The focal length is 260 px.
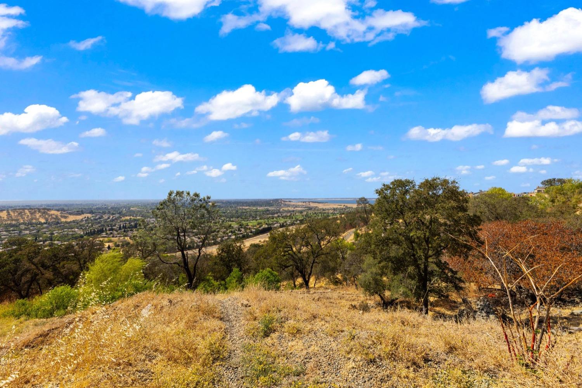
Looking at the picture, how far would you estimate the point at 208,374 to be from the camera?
5117 mm

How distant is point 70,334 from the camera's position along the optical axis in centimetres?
685

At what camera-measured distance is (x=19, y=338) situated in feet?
24.0

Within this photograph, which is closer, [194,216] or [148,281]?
[148,281]

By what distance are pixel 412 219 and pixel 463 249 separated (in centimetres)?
328

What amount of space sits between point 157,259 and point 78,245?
12727mm

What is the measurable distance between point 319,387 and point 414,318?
17.6ft

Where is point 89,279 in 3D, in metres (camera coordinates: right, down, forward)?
(-11.76, 5.01, 14.90)

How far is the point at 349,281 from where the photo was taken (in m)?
31.1

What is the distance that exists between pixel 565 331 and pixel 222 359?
36.5ft

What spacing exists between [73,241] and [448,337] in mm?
45904

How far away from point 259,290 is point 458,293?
14.3 metres

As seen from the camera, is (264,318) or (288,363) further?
(264,318)

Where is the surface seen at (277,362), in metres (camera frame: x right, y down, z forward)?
(-0.30, 3.71, 5.64)

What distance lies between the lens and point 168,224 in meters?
19.9

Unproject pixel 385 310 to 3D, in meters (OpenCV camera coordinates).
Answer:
(4.66, 5.79, 12.65)

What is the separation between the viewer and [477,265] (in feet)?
44.6

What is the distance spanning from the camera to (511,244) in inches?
511

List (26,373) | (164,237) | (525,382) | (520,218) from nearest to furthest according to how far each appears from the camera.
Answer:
(525,382), (26,373), (164,237), (520,218)

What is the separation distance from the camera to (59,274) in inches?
1093

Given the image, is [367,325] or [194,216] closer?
[367,325]

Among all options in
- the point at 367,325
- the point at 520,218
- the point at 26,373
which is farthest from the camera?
the point at 520,218

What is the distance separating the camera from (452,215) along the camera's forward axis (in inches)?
551
